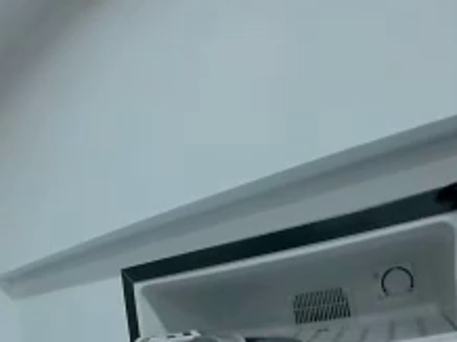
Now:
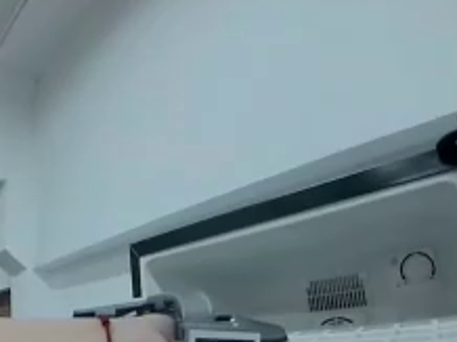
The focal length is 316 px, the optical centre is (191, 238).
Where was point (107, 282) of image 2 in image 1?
[73, 290]
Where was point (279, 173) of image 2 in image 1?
[249, 181]
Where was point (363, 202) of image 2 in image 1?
[366, 238]
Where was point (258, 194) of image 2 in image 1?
[227, 200]
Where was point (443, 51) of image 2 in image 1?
[409, 65]
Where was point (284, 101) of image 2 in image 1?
[252, 109]
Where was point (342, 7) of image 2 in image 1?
[311, 17]
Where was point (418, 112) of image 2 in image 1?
[384, 124]
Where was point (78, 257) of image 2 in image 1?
[40, 265]
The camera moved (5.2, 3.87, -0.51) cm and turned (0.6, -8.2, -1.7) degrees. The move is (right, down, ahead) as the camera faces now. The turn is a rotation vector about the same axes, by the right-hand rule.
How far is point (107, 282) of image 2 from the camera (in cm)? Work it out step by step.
Match in image 1: (73, 290)
Lens distortion: too large to triangulate
Depth by eye ≈ 165.4 cm
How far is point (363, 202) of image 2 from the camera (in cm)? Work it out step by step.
Match in image 1: (366, 238)
Lens distortion: too large to triangulate
Depth by eye ≈ 25.1 cm
